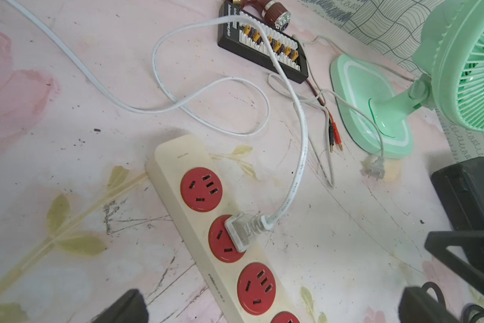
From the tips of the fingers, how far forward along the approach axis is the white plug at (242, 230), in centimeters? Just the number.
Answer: 10
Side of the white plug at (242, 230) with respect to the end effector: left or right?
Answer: left
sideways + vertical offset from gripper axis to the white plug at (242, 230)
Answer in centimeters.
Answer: 3 left / 6 down
